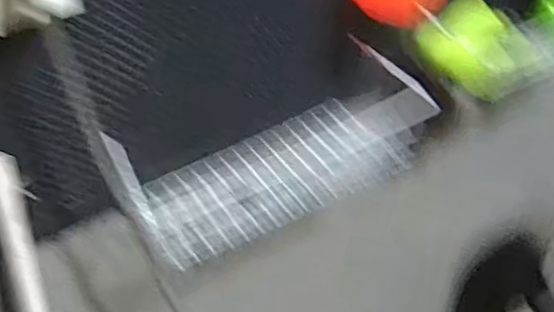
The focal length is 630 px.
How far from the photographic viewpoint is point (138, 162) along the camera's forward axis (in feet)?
2.776

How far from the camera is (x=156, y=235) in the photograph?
737 millimetres

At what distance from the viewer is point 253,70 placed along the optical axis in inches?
33.44

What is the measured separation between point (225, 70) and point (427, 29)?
275 mm

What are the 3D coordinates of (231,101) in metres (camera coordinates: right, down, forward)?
(-0.064, -0.077, 0.872)

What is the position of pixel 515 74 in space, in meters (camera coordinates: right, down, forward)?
(0.318, -0.108, 0.855)

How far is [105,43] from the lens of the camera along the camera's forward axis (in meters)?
0.703

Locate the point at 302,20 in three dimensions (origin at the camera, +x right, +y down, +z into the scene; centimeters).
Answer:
(3.3, -17.6, 81.7)

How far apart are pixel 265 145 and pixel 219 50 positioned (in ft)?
0.553

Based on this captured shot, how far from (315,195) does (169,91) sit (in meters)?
0.233

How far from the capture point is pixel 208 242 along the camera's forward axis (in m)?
0.754

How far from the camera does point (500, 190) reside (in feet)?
4.684

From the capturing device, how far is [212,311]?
148.5cm

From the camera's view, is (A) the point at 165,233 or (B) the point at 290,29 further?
(B) the point at 290,29

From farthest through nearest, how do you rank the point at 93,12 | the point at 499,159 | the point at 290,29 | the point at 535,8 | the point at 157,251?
1. the point at 499,159
2. the point at 535,8
3. the point at 290,29
4. the point at 157,251
5. the point at 93,12

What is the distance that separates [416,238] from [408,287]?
0.140m

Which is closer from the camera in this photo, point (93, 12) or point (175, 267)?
point (93, 12)

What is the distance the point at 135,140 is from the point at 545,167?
37.55 inches

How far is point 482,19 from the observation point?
0.911 meters

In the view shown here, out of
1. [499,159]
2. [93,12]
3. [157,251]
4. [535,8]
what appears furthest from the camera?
[499,159]

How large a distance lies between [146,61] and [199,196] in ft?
0.609

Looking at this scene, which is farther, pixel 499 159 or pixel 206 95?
pixel 499 159

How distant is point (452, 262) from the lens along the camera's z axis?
153.4cm
